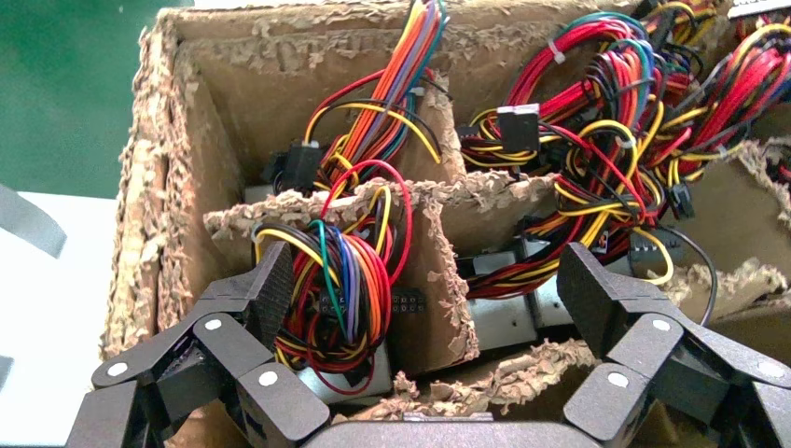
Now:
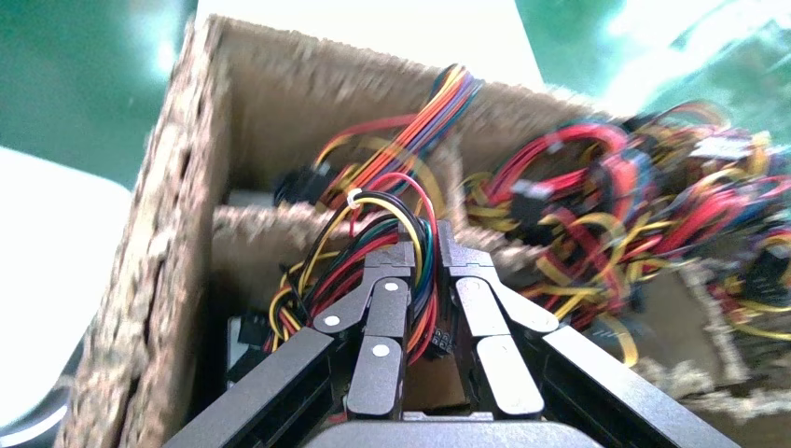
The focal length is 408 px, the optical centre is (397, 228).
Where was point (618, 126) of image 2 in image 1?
[627, 13]
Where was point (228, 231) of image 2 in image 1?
[222, 230]
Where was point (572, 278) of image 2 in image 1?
[594, 195]
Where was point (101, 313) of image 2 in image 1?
[108, 323]
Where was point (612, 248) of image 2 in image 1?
[630, 153]
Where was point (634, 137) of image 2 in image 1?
[651, 19]
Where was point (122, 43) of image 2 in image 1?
hidden
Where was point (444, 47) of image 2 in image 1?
out of view
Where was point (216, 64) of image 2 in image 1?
[181, 62]
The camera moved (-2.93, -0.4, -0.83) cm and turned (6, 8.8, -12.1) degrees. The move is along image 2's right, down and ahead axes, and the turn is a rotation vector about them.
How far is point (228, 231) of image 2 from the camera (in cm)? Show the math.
In image 1: (222, 230)
Lens distortion: small
Corrected for the turn = (222, 230) rotated by (-6, -8.8, 12.1) degrees = (141, 228)
Parallax in x = 141 − 228 = -87 px
Pixels from centre = 141 − 397 = -256 px
Depth = (focal length × move right − pixels from centre × move ahead) / parallax = (408 × (-2.93) − (-256) × (-0.83)) / (-87) = (-1195.44 − 212.48) / (-87) = -1407.92 / (-87) = 16.2 cm
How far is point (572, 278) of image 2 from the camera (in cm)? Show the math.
In image 1: (594, 195)
Lens distortion: small
Corrected for the turn = (594, 195) rotated by (-6, -8.8, 12.1) degrees = (520, 272)
Parallax in x = 520 − 572 = -52 px
Pixels from centre = 520 − 397 = 123 px
Depth = (focal length × move right − pixels from centre × move ahead) / parallax = (408 × (-2.93) − 123 × (-0.83)) / (-52) = (-1195.44 − (-102.09)) / (-52) = -1093.35 / (-52) = 21.0 cm
